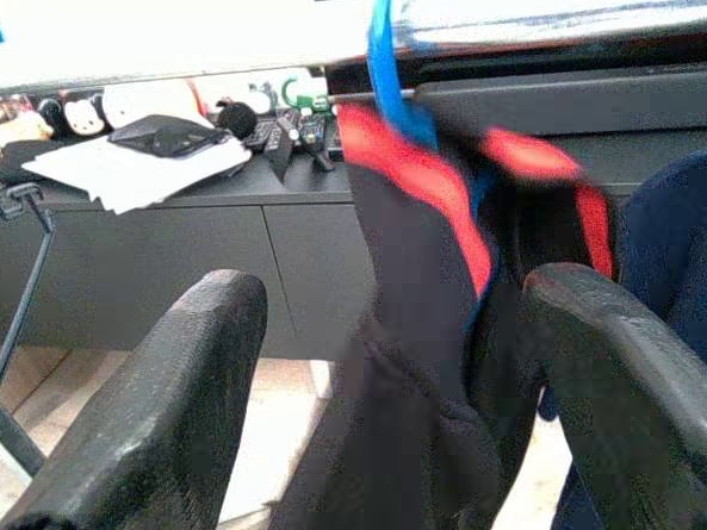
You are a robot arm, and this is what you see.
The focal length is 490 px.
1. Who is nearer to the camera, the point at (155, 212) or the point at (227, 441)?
point at (227, 441)
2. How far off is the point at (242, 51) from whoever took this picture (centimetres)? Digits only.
16.2
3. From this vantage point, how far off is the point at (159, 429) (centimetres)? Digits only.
5.7
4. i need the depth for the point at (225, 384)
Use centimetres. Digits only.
7.3
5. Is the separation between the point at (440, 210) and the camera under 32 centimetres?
Yes
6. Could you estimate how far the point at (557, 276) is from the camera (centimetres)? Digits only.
9.0
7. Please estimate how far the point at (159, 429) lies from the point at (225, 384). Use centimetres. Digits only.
1.7
